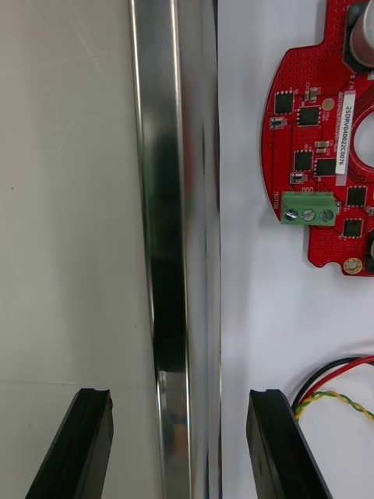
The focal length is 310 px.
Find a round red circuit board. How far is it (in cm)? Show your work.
Location: (319, 156)
Edges: (317, 44), (317, 267)
Size in pixels = 267 − 44 = 223 px
Real size ≈ 7.0 cm
Distance from the camera = focal length × real size / size in pixels = 310 × 7.0 / 223 = 9.7 cm
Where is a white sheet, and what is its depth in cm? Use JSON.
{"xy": [249, 313], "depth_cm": 12.0}
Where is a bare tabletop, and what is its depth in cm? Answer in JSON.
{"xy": [70, 196], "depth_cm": 11.6}
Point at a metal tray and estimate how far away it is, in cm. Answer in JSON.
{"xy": [176, 196], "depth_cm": 7.9}
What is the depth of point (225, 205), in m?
0.108
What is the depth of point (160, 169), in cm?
7.7
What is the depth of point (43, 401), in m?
0.150
